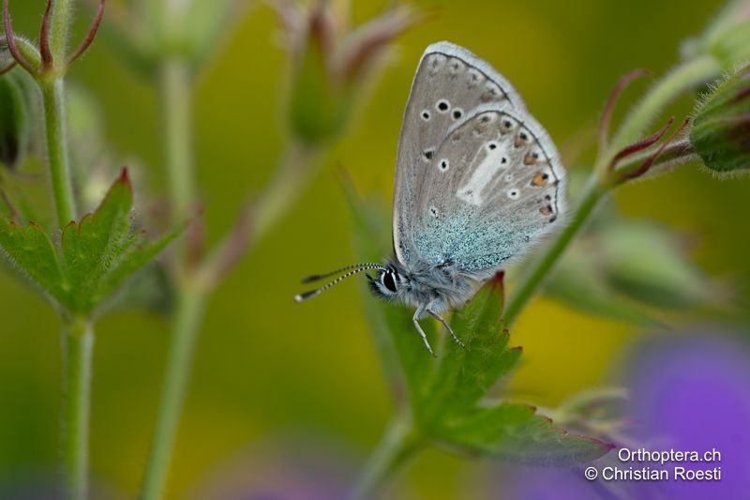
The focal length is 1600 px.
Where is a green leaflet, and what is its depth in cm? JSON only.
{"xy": [459, 373], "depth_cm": 10.7}
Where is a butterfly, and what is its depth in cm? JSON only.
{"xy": [460, 188], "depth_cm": 11.6}
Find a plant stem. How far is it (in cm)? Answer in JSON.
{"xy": [186, 283], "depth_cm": 12.6}
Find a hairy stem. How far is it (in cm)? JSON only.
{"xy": [600, 172], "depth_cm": 10.8}
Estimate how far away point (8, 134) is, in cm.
10.8
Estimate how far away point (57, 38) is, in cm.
10.0
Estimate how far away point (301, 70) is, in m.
0.13
